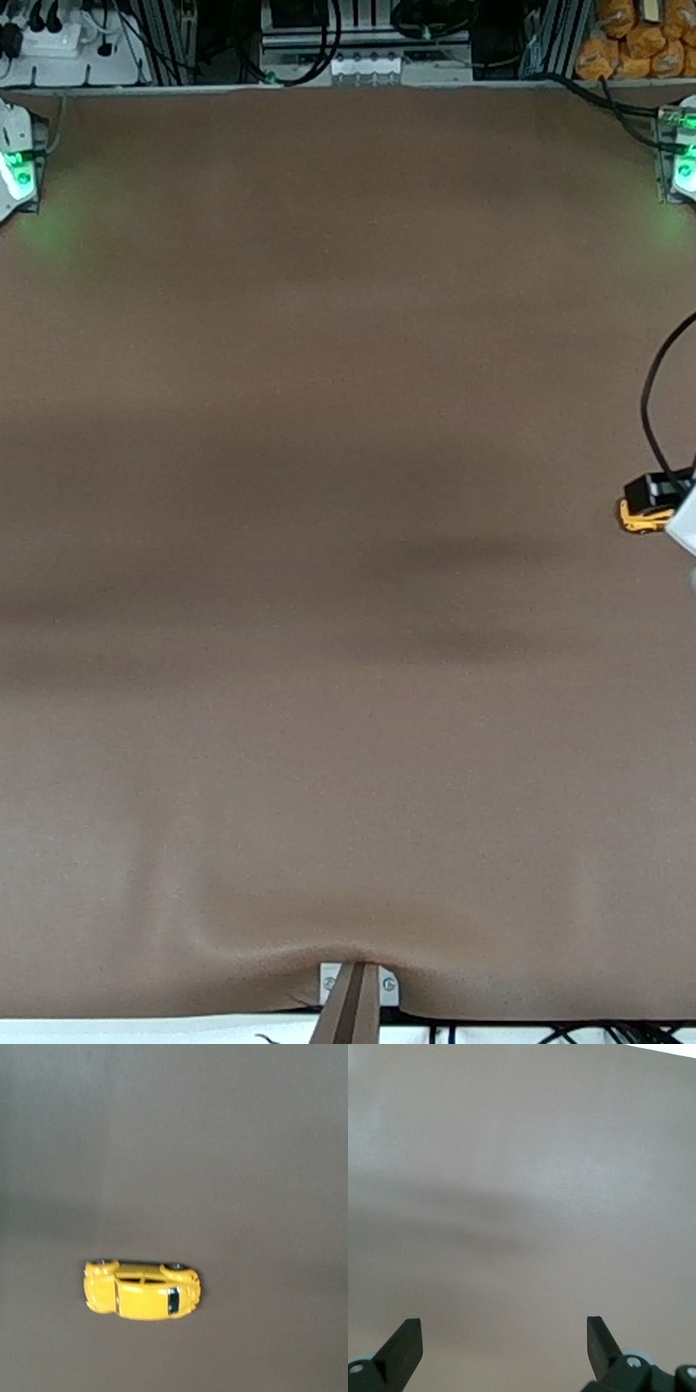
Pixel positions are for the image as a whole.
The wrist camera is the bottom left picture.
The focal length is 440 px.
Longest side of the yellow beetle car at pixel x=142, y=1292 — how long?
A: 21 centimetres
B: 11 centimetres
C: 40 centimetres
=> B
Is the yellow beetle car at pixel x=142, y=1292's width under 8 centimetres?
A: Yes
B: No
=> A
